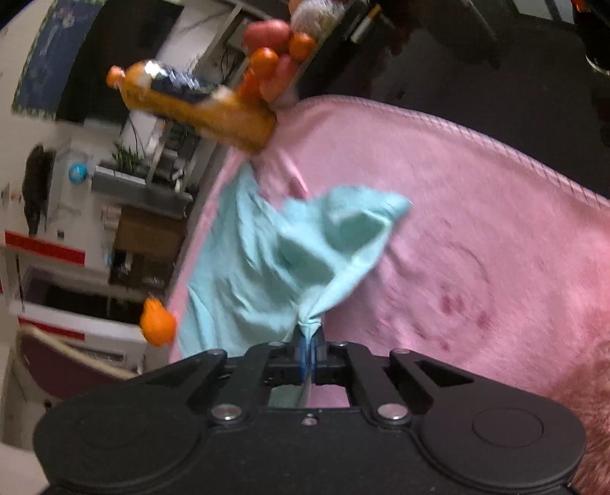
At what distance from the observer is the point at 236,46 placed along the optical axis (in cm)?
160.9

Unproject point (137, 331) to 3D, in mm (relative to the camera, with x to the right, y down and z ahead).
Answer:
(-2299, 914, 3158)

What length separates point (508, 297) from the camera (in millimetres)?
132

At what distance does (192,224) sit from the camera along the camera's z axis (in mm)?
2162

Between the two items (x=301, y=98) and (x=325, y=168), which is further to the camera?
(x=301, y=98)

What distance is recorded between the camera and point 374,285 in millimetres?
211

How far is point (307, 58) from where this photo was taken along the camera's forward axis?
1.019ft

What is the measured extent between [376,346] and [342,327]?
0.037 meters

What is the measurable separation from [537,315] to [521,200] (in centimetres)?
6.8

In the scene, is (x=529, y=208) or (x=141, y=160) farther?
(x=141, y=160)

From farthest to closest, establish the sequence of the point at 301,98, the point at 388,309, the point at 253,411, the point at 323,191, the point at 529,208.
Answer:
the point at 301,98 → the point at 323,191 → the point at 388,309 → the point at 529,208 → the point at 253,411

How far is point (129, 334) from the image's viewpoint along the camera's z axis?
3.062 meters

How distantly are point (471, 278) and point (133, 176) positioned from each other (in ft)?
8.025

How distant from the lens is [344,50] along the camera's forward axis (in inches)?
12.47

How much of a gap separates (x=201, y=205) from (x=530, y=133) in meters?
2.215

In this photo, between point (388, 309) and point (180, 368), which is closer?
point (180, 368)

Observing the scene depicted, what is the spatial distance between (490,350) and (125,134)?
8.359 feet

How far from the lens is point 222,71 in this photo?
1.801 metres

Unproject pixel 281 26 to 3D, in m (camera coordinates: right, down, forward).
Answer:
(-0.043, -0.344, 0.303)

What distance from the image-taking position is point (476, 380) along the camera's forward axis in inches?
2.51

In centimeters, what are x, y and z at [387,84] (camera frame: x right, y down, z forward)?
(7.8, -18.3, 24.2)

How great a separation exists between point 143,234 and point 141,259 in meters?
0.274

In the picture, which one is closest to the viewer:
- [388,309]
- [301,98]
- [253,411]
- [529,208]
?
[253,411]
